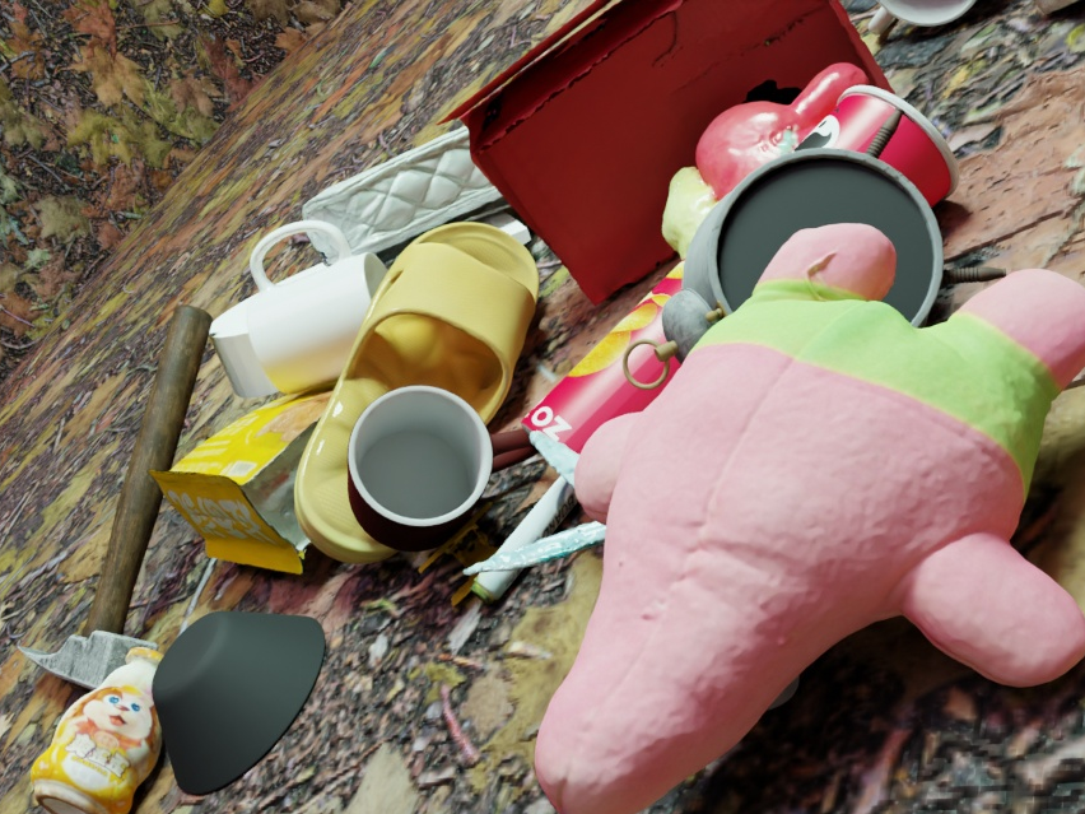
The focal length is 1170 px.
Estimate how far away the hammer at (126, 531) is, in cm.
91.2
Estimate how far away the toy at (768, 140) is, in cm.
62.5
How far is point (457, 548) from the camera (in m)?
0.592
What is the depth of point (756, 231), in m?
0.516
